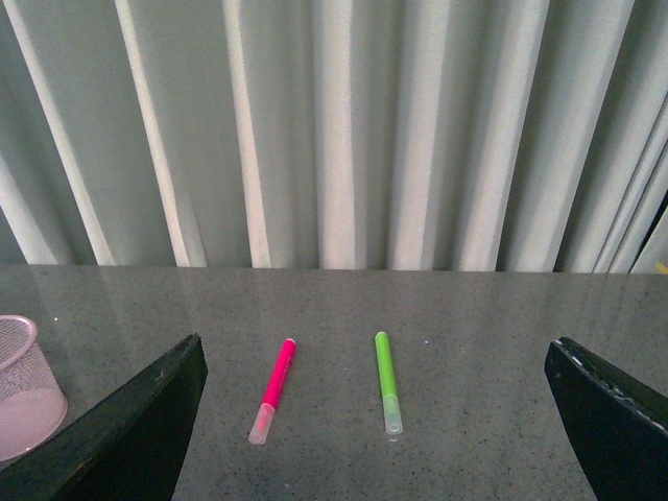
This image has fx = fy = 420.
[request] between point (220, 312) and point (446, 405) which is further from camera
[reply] Point (220, 312).
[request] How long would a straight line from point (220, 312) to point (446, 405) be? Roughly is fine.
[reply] 315mm.
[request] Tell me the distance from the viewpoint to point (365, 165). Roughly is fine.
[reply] 593mm.
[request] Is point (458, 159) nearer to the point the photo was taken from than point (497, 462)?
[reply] No.
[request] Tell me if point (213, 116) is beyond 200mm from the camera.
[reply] Yes.
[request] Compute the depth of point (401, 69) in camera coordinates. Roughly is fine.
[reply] 544mm.
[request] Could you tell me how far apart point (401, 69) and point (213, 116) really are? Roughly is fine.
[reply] 268mm.
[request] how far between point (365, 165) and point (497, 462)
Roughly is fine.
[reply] 399mm.
